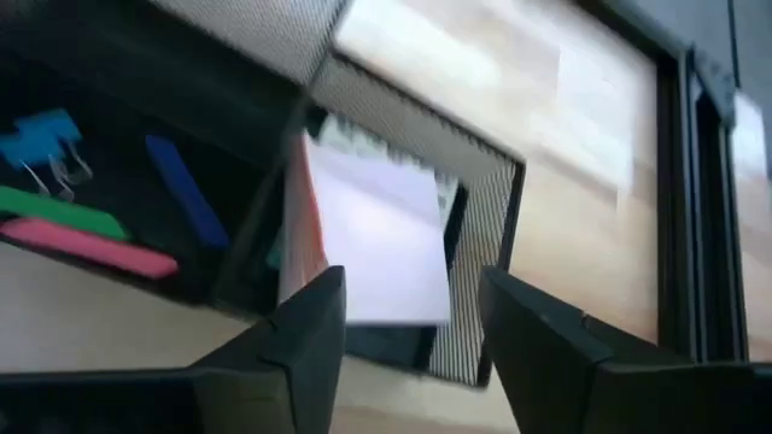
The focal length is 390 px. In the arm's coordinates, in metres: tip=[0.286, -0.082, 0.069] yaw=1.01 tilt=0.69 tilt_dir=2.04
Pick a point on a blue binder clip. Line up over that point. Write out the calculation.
Blue binder clip: at (50, 138)
Where the gripper would land: (334, 289)
Offset right in the image: about -0.113 m
Offset up in the image: about 0.052 m
Image right, in the arm's axes = (cos(yaw), sin(yaw)) = (cos(1.01), sin(1.01)) = (0.532, 0.847)
Image up, in the arm's axes = (-sin(yaw), cos(yaw)) = (-0.847, 0.532)
Move = offset right * image right + offset up * image up = -0.113 * (0.532, 0.847) + 0.052 * (-0.847, 0.532) = (-0.104, -0.068) m
Target = tip + move = (0.286, -0.082) + (-0.104, -0.068) = (0.182, -0.150) m
Distance to move = sqrt((-0.104)^2 + (-0.068)^2) = 0.124 m
Lined up before the move (within 0.02 m)? 0.124 >= 0.02, so no
